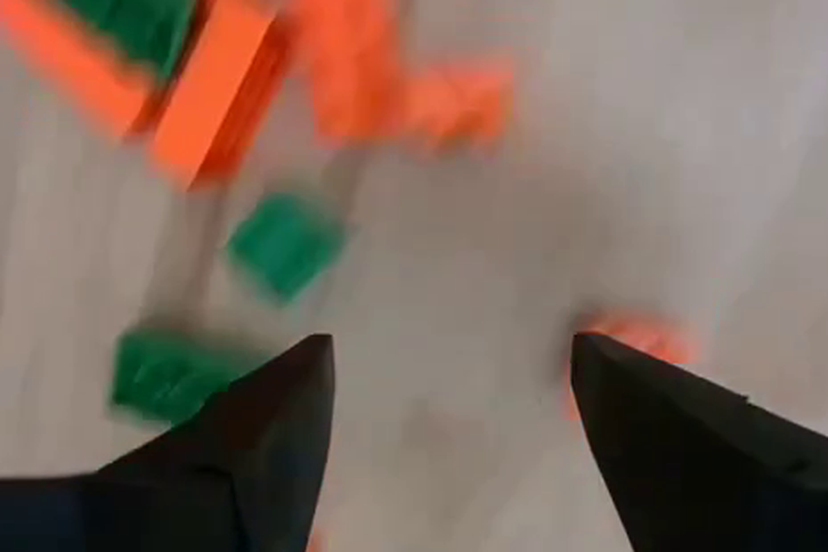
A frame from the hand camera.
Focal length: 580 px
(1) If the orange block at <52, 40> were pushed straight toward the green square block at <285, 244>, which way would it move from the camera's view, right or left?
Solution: right
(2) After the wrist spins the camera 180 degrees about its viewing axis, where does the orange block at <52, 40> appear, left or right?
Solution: right
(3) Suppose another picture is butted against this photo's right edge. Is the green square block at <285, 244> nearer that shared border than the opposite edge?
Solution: no
